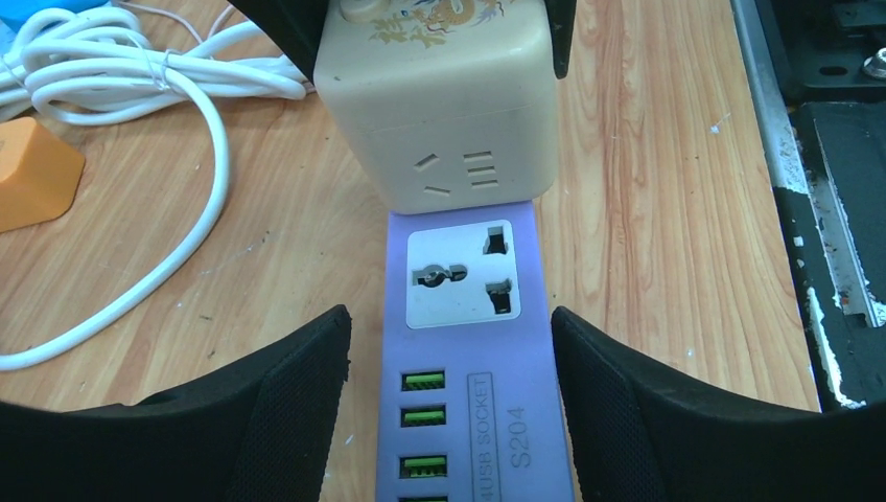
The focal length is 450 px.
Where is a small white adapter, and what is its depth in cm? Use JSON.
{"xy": [435, 81], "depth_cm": 9.9}
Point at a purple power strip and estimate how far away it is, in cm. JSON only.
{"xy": [499, 439], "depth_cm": 11.1}
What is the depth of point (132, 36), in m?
0.280
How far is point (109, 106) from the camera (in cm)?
27.0
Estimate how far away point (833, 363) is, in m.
0.155
